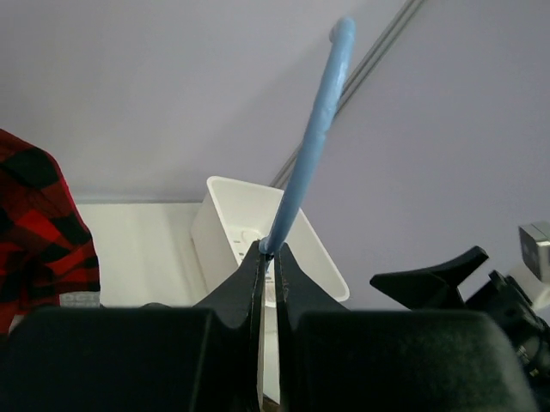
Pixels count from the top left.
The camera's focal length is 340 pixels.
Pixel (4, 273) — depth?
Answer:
Roughly 38.4 centimetres from the viewpoint.
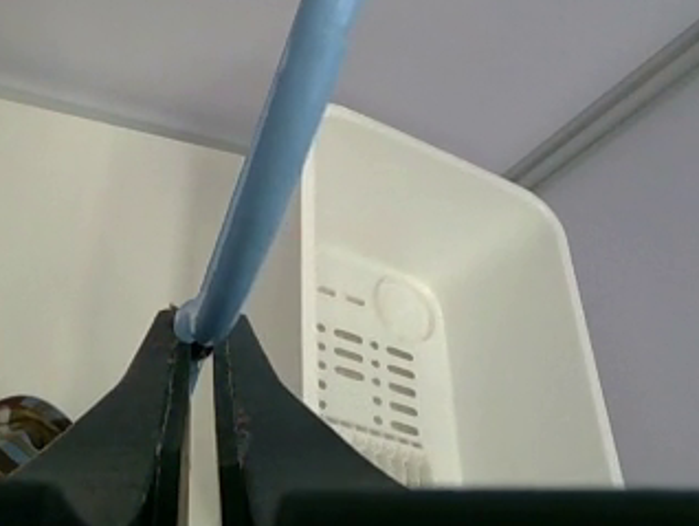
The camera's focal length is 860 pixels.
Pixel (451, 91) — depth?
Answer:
Roughly 88.2 centimetres from the viewpoint.
